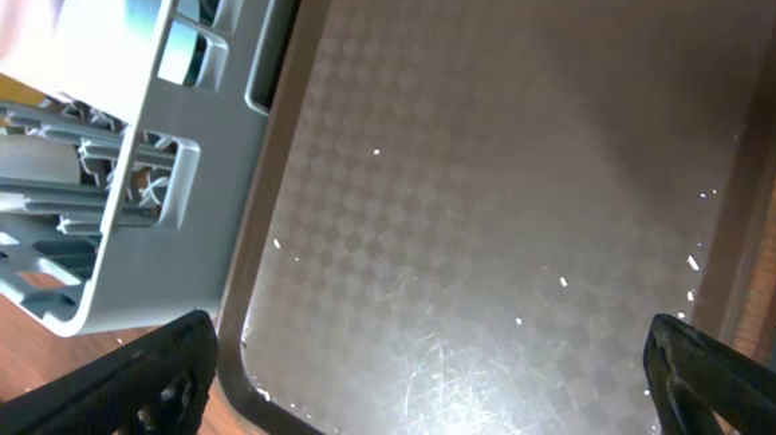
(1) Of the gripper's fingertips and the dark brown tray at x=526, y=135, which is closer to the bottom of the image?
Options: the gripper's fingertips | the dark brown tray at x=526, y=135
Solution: the gripper's fingertips
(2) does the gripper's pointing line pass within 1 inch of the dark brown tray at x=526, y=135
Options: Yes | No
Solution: No
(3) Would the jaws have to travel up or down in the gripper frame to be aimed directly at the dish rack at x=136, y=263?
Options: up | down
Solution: down
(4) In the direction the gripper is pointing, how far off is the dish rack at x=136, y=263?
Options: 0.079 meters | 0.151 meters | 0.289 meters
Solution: 0.151 meters
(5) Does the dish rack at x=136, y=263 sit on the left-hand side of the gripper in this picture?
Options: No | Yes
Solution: Yes
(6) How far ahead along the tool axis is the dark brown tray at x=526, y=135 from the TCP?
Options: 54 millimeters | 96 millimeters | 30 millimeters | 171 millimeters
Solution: 171 millimeters
